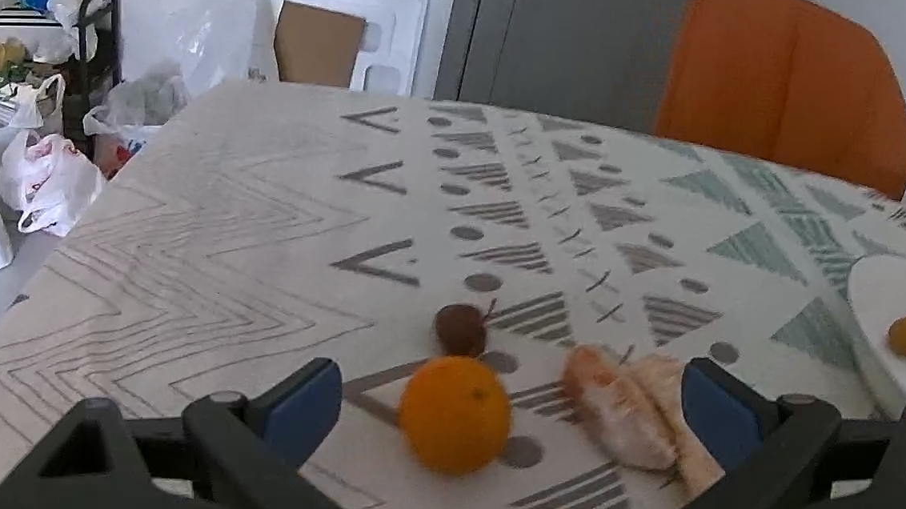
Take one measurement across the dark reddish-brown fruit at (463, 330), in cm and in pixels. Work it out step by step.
Physical size ≈ 2.2 cm
Edge pixels: (434, 330), (487, 330)
Size in pixels = 487 − 434 = 53 px
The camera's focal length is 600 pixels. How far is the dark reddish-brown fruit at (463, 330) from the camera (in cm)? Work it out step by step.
Depth = focal length × physical size / size in pixels = 600 × 2.2 / 53 = 24.9 cm
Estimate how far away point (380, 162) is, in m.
0.378
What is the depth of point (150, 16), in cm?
142.5
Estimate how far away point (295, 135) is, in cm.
38.4
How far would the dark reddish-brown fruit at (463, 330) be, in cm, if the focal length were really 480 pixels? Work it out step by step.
Depth = focal length × physical size / size in pixels = 480 × 2.2 / 53 = 19.9 cm
